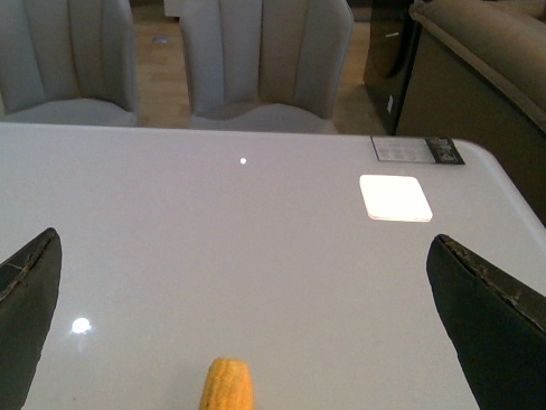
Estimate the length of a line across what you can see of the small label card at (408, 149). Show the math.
Real span ≈ 13.7 cm
Edges: (375, 149), (457, 151)
Span in the image = √((457 - 375)² + (151 - 149)²) = 82 px
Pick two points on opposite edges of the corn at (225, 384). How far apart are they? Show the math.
Real span ≈ 3.8 cm
Edges: (205, 384), (251, 384)
Span in the image = 251 - 205 = 46 px
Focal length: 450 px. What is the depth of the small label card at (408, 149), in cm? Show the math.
Distance from the camera = focal length × real span / span in the image = 450 × 13.7 / 82 = 75.2 cm
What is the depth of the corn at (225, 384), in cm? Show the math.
Distance from the camera = focal length × real span / span in the image = 450 × 3.8 / 46 = 37.2 cm
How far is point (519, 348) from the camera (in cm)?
7.5
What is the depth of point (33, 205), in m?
0.638
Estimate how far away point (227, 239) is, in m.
0.581
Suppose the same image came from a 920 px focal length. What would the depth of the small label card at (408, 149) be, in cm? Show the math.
Distance from the camera = focal length × real span / span in the image = 920 × 13.7 / 82 = 153.7 cm
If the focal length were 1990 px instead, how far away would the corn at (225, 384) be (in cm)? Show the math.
Distance from the camera = focal length × real span / span in the image = 1990 × 3.8 / 46 = 164.4 cm
